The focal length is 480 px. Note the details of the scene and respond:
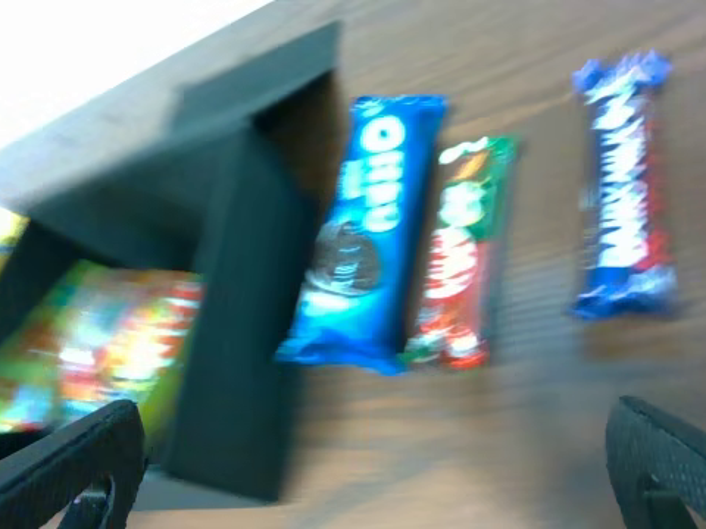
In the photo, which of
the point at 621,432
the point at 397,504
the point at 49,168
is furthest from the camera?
the point at 49,168

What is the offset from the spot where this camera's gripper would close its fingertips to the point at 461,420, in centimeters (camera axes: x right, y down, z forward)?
(4.4, 3.3, 10.8)

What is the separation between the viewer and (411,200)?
0.831 feet

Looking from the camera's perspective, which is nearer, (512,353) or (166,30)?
(512,353)

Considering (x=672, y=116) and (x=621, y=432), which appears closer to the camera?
(x=621, y=432)

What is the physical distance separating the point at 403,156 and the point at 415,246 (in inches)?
1.98

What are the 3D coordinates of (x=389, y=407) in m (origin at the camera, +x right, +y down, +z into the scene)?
(0.017, 0.067, 0.221)

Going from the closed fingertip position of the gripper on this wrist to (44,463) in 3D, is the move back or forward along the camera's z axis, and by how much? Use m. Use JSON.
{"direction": "back", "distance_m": 0.024}

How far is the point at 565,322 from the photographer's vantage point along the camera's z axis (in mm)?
205

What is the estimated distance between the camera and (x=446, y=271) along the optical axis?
0.215 metres

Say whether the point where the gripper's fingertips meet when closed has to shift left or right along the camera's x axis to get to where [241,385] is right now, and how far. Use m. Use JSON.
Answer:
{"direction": "left", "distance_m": 0.051}

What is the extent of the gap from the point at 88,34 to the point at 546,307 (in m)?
0.657

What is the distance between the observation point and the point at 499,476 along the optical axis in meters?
0.185

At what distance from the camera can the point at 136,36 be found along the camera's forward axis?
606mm

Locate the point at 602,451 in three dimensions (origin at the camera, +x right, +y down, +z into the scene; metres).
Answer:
(0.093, 0.070, 0.174)

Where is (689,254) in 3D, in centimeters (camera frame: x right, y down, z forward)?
(14.3, -0.4, 19.6)

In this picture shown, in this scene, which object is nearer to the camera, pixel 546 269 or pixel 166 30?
pixel 546 269

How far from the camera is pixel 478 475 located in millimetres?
189

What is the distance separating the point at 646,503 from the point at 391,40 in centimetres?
38.4

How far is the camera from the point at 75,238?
13.34 inches

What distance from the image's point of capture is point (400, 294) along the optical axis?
0.234 meters

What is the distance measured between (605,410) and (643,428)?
11.4 centimetres

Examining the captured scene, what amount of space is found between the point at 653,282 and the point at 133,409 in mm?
183

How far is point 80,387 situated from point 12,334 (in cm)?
6.1

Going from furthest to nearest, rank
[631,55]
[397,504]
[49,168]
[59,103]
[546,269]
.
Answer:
[59,103] > [49,168] > [631,55] > [546,269] > [397,504]

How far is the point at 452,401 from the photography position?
209 mm

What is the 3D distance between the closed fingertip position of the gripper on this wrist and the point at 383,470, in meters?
0.125
